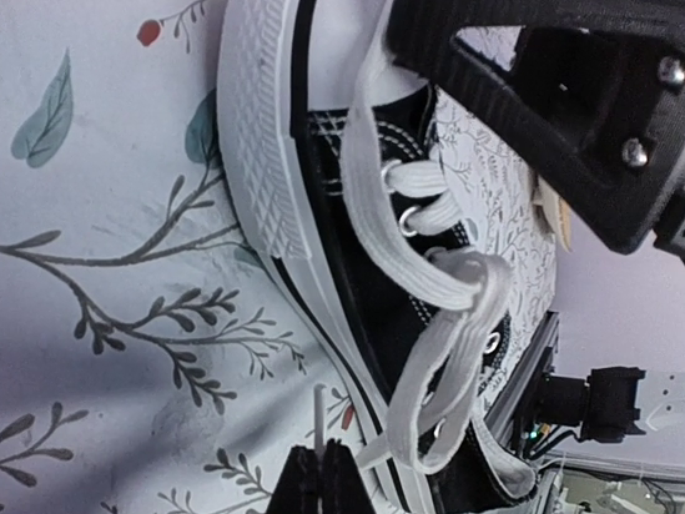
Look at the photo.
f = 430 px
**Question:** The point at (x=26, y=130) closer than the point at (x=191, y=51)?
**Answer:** Yes.

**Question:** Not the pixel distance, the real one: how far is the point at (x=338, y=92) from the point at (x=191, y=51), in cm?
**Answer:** 4.3 cm.

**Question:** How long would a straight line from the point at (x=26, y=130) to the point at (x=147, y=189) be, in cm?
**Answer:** 3.2 cm.

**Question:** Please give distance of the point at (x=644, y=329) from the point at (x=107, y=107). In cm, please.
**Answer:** 75.8 cm.

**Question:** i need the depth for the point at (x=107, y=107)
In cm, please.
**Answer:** 8.2 cm.

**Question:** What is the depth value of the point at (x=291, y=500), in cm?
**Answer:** 6.9 cm.

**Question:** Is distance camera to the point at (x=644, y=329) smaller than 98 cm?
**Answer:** Yes.

